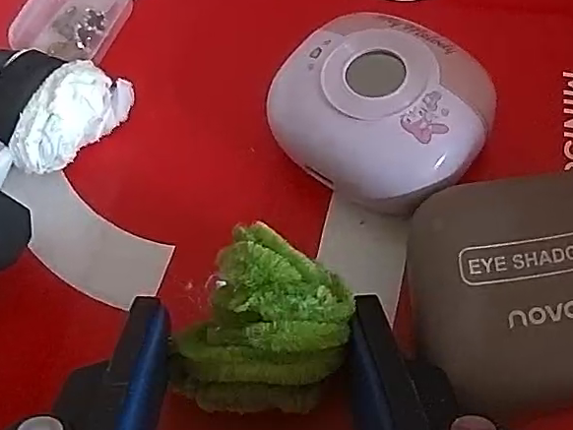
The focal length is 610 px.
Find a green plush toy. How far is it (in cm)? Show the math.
Pixel: (275, 338)
Edges: (211, 305), (337, 369)
Apparent span = sqrt((337 - 211)^2 + (369 - 305)^2) = 141 px
True span ≈ 2.6 cm
Depth = focal length * true span / apparent span = 610 * 2.6 / 141 = 11.2 cm
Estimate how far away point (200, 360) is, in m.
0.107
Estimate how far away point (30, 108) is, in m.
0.151
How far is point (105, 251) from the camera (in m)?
0.148
